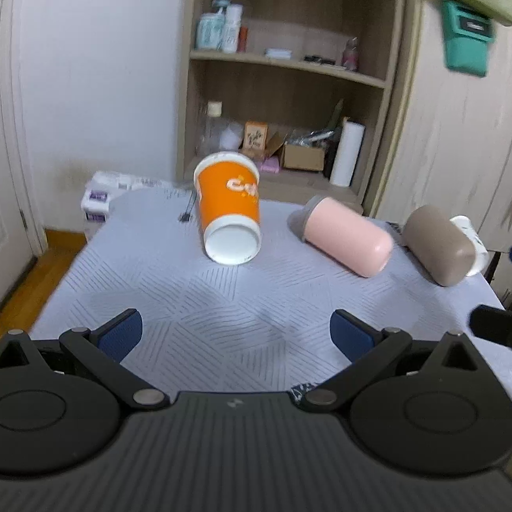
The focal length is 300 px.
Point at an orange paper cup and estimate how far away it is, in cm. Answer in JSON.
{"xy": [229, 209], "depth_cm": 30.1}
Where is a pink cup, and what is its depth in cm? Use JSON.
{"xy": [344, 236], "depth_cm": 31.9}
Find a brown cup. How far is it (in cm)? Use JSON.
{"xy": [440, 244], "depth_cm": 30.9}
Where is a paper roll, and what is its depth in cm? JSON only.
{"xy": [347, 154], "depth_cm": 71.5}
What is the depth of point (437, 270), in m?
0.31
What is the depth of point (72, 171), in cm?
112.2
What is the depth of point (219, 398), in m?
0.06
